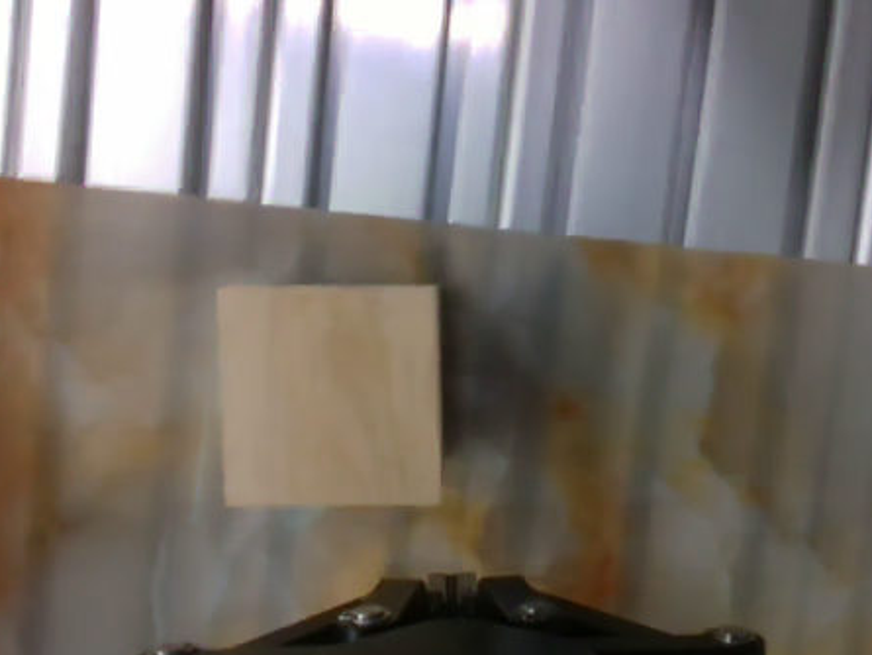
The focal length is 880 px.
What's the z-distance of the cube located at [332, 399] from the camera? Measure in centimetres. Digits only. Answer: 24.0
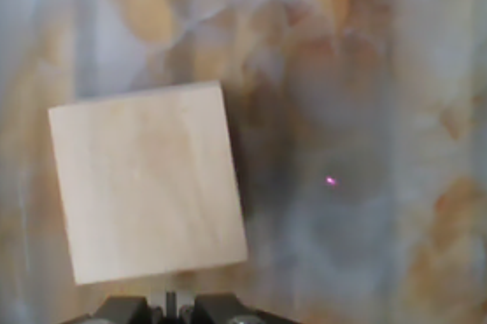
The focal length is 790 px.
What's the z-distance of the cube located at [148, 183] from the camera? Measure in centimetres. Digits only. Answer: 26.2
